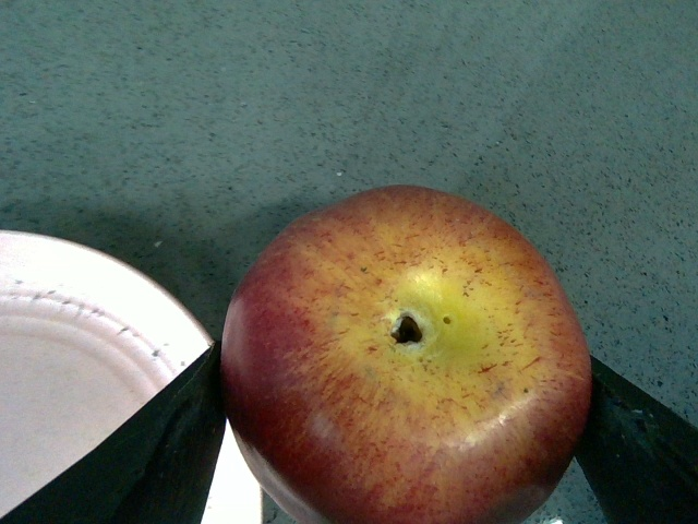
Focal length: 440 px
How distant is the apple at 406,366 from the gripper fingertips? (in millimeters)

28 millimeters.

